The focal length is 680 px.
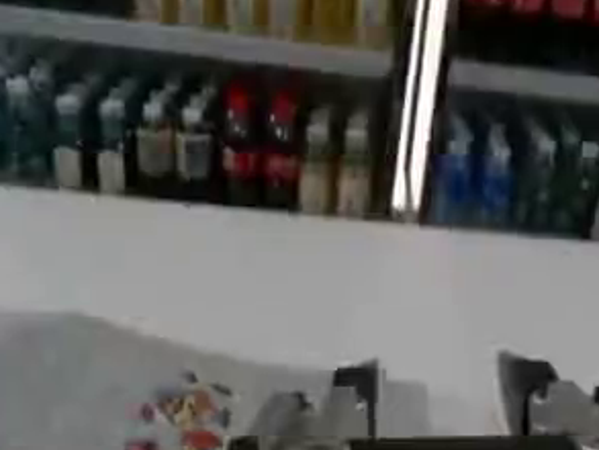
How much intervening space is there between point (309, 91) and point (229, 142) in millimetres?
205

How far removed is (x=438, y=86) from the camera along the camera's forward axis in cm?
104.6

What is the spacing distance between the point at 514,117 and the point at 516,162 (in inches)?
5.61

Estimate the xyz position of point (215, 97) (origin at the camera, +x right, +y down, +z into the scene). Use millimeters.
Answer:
(-152, -241, 1334)

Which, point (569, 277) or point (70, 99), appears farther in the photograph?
point (70, 99)

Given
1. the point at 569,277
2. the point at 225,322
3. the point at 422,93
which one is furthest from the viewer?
the point at 422,93

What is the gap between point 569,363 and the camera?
331 mm

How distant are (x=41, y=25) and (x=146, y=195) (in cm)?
32.6

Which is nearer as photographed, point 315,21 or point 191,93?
point 315,21

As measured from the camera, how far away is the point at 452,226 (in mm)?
1250

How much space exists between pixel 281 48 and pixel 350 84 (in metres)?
0.27

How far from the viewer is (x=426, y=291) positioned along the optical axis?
1.260 ft

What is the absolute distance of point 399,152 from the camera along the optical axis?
109.6 centimetres

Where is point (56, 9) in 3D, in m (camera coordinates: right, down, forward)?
(-0.378, -0.342, 1.164)

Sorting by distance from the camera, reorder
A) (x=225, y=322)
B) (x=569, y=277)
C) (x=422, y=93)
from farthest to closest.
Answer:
(x=422, y=93), (x=569, y=277), (x=225, y=322)

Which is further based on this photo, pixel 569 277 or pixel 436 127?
pixel 436 127

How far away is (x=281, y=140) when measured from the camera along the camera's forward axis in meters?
1.23

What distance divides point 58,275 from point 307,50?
32.56 inches

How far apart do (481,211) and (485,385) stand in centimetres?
94.9

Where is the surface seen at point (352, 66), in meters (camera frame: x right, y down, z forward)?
(0.092, -0.266, 1.147)

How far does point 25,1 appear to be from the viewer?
1.18 metres

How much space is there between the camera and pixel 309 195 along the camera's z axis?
125.8cm

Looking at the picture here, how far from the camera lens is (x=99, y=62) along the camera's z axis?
4.709 feet
